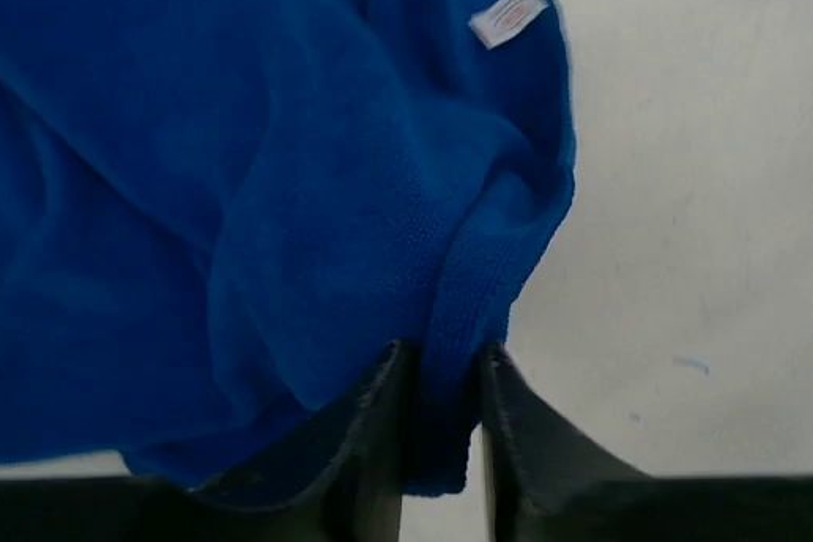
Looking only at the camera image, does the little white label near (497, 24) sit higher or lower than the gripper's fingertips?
higher
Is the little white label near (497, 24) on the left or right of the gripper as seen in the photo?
right
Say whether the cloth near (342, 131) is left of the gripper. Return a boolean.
true
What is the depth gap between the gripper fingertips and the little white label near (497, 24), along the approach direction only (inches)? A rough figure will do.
approx. 6 inches
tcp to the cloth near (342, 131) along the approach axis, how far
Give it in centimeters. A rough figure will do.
approx. 8 centimeters
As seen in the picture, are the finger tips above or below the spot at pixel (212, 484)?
above
